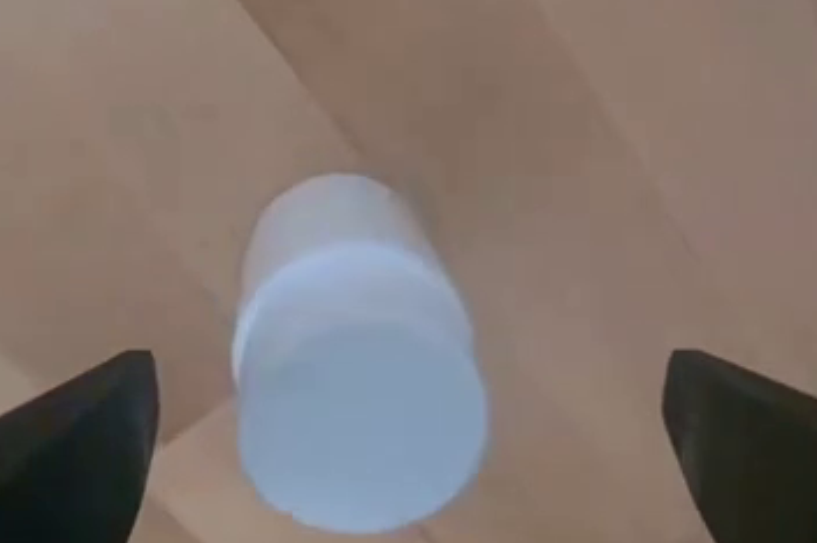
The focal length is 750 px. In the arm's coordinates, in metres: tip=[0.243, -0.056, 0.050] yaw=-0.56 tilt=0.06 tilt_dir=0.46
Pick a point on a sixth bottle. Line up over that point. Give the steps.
Sixth bottle: at (358, 358)
Where the gripper would land: (399, 384)
Gap right in the picture ~ -0.007 m
Gap up in the picture ~ 0.012 m
Picture right, in the arm's axes = (cos(yaw), sin(yaw)) = (cos(-0.56), sin(-0.56)) = (0.847, -0.531)
Picture up, in the arm's axes = (-sin(yaw), cos(yaw)) = (0.531, 0.847)
Move = gap right * picture right + gap up * picture up = -0.007 * (0.847, -0.531) + 0.012 * (0.531, 0.847) = (0.000, 0.014) m
New position = tip + move = (0.243, -0.056) + (0.000, 0.014) = (0.243, -0.042) m
Length of the move = sqrt(0.000**2 + 0.014**2) = 0.014 m
Already lined up (within 0.02 m)? 0.014 < 0.02, so yes
